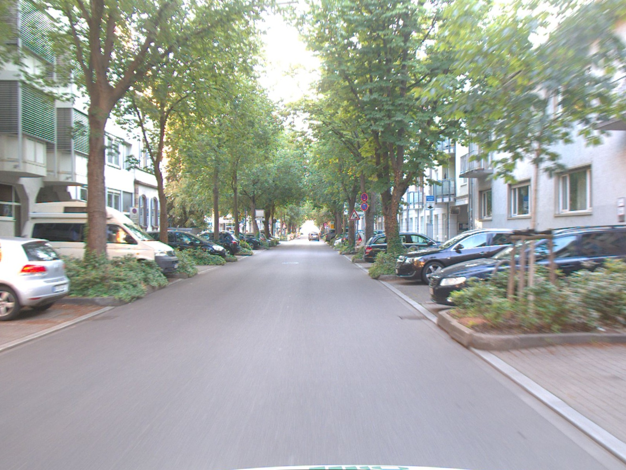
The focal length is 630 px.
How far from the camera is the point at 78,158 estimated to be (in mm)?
26928

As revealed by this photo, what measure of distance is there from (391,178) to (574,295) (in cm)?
1454

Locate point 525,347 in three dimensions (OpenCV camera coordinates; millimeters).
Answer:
(2751, 1385, 8124)

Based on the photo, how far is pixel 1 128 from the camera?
21.5m

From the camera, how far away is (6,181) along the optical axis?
23.0 meters

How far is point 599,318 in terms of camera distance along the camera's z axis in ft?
27.8

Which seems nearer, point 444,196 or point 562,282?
point 562,282

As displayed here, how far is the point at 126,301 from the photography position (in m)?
14.7

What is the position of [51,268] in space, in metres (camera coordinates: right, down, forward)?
(-5.02, 0.61, 12.24)

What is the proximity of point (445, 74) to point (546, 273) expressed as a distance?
3.56 meters

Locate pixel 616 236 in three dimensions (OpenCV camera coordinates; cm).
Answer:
(562, 3, 1158)

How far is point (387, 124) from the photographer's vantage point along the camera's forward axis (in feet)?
66.8

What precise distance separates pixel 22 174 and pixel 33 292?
12888mm

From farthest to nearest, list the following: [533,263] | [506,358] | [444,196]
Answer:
[444,196]
[533,263]
[506,358]

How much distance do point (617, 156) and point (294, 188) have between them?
51441 millimetres

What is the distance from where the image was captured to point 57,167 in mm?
24383

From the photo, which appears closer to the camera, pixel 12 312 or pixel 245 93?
pixel 12 312

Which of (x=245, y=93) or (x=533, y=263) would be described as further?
(x=245, y=93)

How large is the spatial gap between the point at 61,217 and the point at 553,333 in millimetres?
16338

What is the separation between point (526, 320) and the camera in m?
8.58

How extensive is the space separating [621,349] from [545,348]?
2.96 feet

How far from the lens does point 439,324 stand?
430 inches

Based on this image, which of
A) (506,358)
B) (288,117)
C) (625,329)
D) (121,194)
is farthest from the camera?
(121,194)
